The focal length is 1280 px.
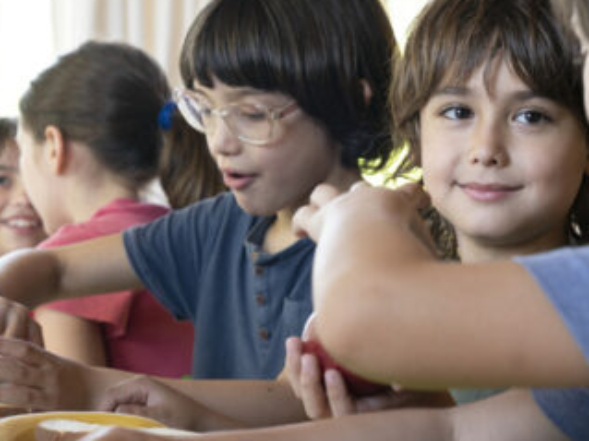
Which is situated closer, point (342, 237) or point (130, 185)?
point (342, 237)

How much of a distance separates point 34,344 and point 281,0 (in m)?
0.58

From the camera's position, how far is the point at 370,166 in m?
1.78

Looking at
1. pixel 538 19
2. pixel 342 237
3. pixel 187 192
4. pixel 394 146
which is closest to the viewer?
pixel 342 237

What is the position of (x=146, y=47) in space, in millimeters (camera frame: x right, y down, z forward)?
(-405, -478, 3545)

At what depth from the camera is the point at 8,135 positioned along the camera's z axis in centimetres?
303

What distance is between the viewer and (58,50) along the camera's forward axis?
3487 mm

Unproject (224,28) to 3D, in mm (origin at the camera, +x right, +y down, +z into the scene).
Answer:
(-93, -256, 1708)

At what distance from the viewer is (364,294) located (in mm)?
690

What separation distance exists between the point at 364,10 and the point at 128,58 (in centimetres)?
84

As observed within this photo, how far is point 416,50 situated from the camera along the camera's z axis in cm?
143

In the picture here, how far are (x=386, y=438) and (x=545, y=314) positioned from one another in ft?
1.12

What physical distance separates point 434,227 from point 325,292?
901mm

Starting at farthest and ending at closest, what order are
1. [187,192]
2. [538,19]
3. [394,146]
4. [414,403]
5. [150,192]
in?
1. [150,192]
2. [187,192]
3. [394,146]
4. [538,19]
5. [414,403]

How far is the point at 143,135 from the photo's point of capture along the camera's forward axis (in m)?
2.44

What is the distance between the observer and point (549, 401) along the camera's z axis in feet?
3.10

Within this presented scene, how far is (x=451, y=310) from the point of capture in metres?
0.67

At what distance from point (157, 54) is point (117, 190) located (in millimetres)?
1184

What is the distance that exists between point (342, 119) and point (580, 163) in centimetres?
42

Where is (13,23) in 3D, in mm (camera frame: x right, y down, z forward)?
(-767, -542, 3559)

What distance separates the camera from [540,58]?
131 centimetres

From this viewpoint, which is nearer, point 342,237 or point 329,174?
point 342,237

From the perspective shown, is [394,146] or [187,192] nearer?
[394,146]
